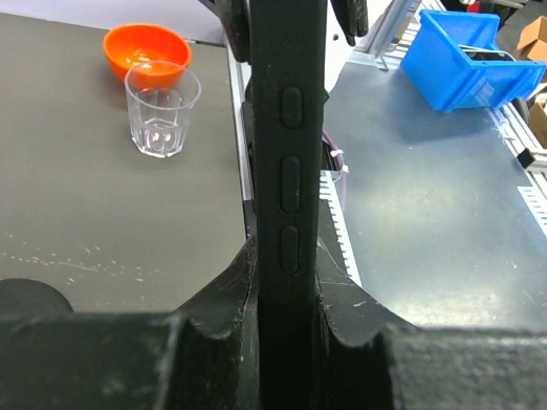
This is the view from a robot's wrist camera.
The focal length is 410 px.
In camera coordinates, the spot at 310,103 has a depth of 7 centimeters.
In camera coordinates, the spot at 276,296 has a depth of 9 centimeters.
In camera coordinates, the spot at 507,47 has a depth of 281 centimeters.
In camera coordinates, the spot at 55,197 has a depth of 44 centimeters.
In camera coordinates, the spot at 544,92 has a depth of 232 centimeters.
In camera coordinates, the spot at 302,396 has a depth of 10 centimeters.
